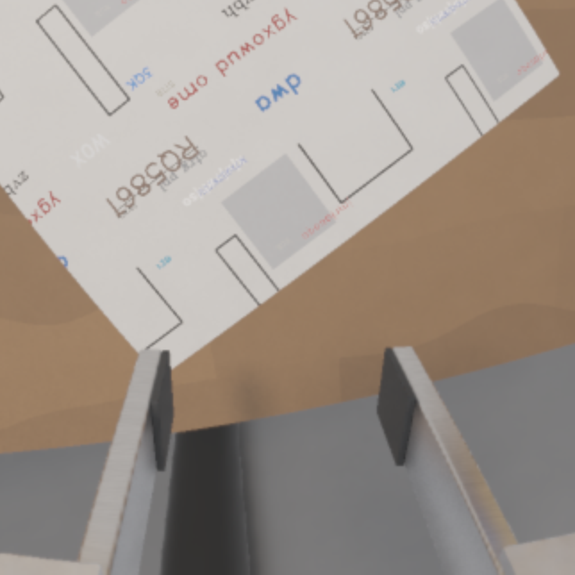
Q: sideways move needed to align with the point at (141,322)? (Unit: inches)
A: It's 1.9 in to the left.
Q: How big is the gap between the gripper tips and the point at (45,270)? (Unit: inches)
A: Roughly 4.5 in.
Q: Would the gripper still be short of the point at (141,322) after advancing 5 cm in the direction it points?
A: yep
